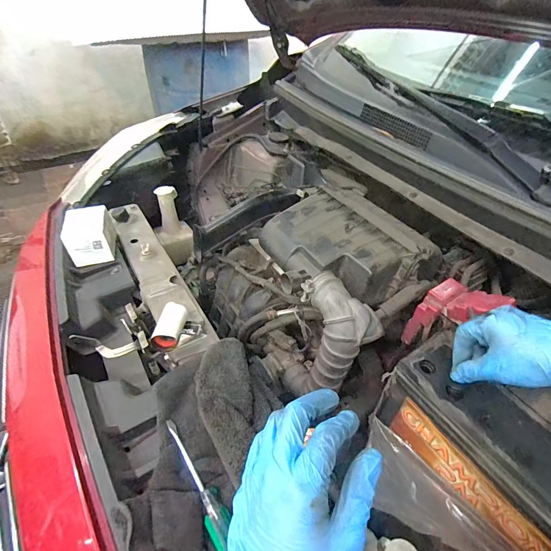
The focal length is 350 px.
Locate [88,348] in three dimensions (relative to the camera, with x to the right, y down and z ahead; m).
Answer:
(-0.296, 0.116, 0.563)

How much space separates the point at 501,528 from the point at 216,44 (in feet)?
6.777

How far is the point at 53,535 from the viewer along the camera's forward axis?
1.926ft

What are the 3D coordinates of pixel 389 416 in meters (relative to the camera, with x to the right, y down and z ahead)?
(0.162, 0.200, 0.501)

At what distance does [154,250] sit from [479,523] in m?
0.646

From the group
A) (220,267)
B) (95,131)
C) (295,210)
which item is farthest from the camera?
(95,131)

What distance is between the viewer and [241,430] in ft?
1.349

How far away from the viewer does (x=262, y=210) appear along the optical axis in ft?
2.438

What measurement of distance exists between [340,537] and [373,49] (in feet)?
4.873

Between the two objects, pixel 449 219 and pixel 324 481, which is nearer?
pixel 324 481

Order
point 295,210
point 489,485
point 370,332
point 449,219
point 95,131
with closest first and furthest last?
point 489,485 → point 370,332 → point 449,219 → point 295,210 → point 95,131

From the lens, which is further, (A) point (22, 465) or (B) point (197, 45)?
(B) point (197, 45)

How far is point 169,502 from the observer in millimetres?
356

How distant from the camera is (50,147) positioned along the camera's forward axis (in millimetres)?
2404

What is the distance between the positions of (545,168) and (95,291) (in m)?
0.750

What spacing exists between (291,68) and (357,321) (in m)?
0.877

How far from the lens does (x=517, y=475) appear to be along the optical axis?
0.350 meters

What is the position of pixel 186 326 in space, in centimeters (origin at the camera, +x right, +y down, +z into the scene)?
(-13.6, 7.8, 54.3)

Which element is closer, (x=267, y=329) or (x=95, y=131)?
(x=267, y=329)

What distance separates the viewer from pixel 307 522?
8.80 inches

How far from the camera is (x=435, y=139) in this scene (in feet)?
2.120

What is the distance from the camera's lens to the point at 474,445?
384 millimetres

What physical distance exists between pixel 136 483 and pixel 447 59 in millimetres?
1471
